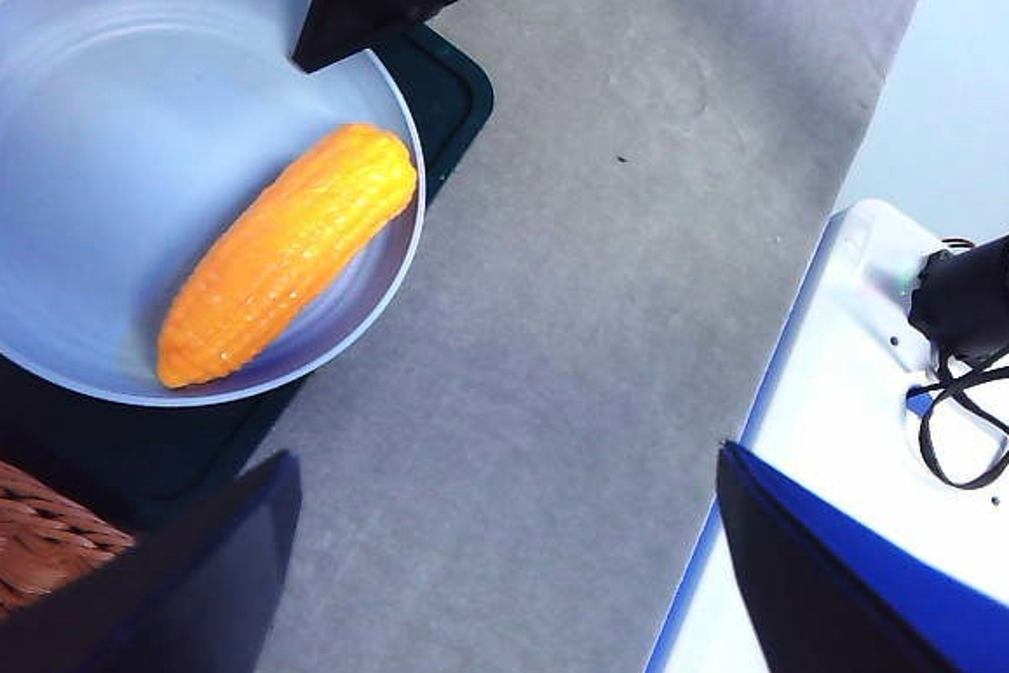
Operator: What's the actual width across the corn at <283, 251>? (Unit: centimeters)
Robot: 4.5 cm
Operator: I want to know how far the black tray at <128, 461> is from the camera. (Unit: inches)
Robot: 12.7 in
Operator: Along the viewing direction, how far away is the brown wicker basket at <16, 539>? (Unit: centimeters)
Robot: 26.6 cm
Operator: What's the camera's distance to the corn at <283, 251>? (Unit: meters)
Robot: 0.321 m
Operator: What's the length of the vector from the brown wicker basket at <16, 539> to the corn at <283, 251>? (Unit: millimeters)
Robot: 134 mm
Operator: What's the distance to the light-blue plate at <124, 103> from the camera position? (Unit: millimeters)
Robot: 356 mm
